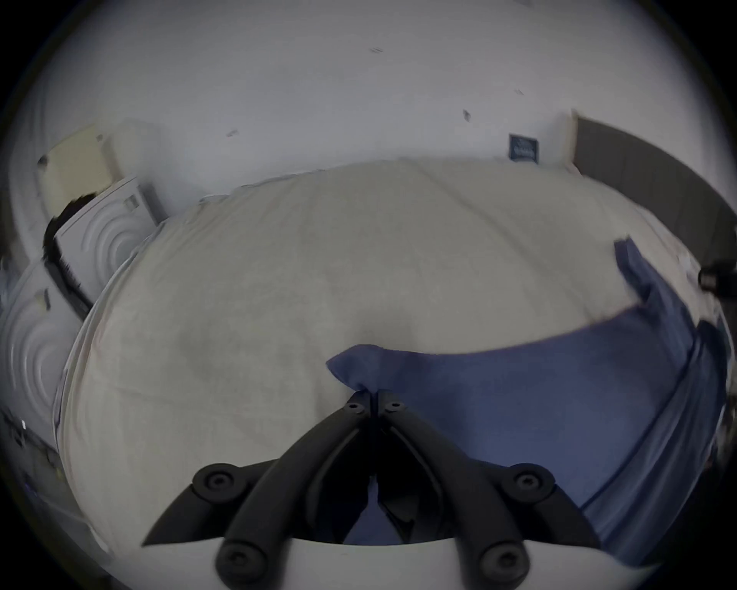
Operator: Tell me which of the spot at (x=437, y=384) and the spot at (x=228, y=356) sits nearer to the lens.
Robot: The spot at (x=437, y=384).
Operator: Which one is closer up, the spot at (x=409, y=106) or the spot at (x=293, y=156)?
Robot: The spot at (x=409, y=106).
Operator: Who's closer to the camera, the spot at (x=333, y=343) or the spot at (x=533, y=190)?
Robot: The spot at (x=333, y=343).
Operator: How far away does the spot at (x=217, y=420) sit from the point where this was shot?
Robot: Roughly 136 mm.
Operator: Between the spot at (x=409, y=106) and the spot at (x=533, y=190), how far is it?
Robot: Roughly 581 mm.
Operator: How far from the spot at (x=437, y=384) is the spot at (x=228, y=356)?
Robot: Roughly 190 mm.
